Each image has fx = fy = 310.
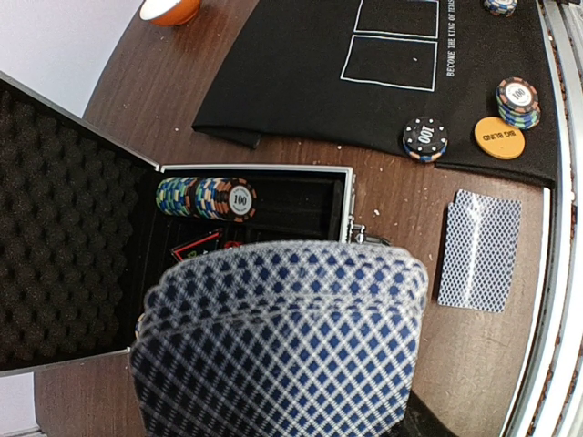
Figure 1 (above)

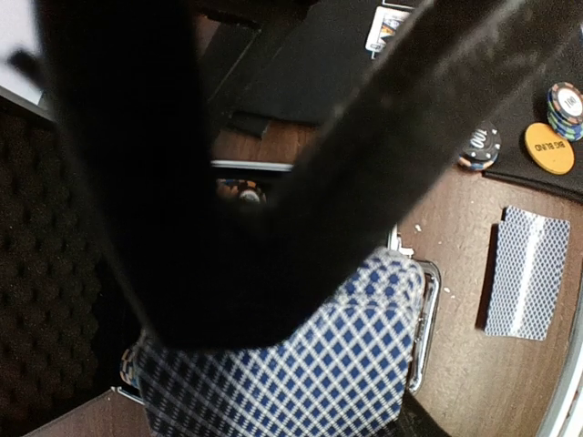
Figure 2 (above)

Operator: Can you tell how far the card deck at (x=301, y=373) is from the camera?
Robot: Close to 5.6 cm.
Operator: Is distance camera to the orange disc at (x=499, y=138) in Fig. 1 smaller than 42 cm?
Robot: Yes
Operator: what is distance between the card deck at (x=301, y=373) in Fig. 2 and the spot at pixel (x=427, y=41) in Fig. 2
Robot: I'd say 5.8 cm.
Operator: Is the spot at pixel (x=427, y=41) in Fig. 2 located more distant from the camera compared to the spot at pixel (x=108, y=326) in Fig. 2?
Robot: No
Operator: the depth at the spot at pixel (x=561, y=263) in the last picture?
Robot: About 17.5 cm from the camera.
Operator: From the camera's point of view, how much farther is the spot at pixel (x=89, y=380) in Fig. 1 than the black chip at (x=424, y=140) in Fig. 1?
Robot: The gap is 9.0 cm.
